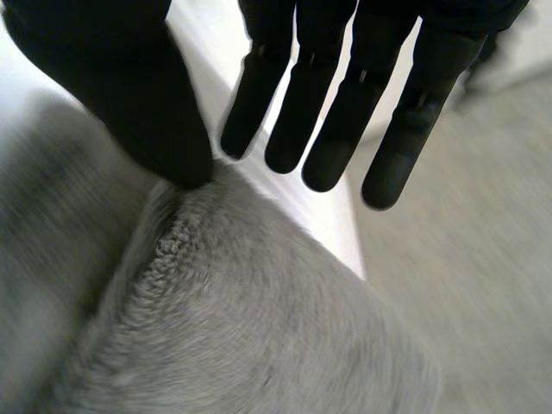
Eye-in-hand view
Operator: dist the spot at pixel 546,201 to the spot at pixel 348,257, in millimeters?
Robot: 369 mm
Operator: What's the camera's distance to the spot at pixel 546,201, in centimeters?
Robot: 61.0 cm
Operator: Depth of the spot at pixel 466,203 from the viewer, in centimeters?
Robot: 68.3 cm
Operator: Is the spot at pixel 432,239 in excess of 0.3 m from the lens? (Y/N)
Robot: Y
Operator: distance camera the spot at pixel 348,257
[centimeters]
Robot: 67.0 cm
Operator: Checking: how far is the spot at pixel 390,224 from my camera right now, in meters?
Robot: 0.743 m
